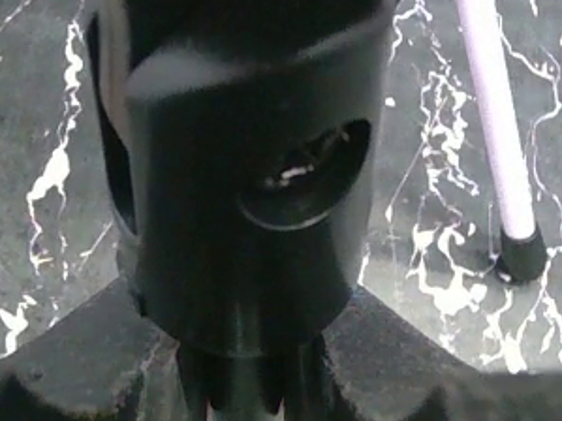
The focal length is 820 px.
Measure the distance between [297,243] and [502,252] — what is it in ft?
1.015

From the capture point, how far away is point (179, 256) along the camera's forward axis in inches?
3.16

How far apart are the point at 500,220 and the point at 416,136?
0.057 meters

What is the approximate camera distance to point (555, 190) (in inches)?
15.81

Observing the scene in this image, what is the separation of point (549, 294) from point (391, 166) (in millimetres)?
93

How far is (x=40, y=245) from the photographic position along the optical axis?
1.186 feet

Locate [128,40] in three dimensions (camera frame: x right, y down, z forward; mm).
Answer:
(-12, -14, 64)

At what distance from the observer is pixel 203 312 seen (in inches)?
3.45

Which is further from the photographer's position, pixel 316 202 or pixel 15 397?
pixel 316 202

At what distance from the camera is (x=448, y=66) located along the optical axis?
1.388ft

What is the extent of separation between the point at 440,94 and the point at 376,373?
35.2 centimetres

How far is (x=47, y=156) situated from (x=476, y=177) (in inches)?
8.09

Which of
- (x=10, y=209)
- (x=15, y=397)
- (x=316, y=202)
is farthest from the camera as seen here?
(x=10, y=209)

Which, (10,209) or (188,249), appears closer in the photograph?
(188,249)

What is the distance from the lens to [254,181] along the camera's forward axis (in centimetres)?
7.2

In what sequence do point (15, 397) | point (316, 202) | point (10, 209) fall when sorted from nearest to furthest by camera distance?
point (15, 397) < point (316, 202) < point (10, 209)

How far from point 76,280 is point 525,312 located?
0.201 meters

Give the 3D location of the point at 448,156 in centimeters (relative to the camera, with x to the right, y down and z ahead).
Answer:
(8.2, -2.7, 40.2)

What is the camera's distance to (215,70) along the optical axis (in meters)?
0.063

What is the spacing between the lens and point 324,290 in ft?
0.290

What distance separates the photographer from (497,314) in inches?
14.72

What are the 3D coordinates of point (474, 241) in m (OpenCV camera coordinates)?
(0.090, 0.014, 0.386)
